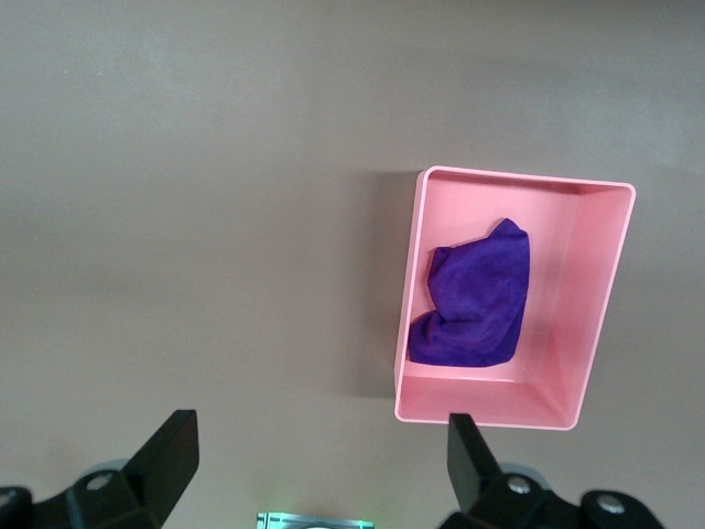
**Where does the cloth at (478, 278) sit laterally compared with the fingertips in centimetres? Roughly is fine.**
right: 18 cm

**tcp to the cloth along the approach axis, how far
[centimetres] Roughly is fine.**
41 cm

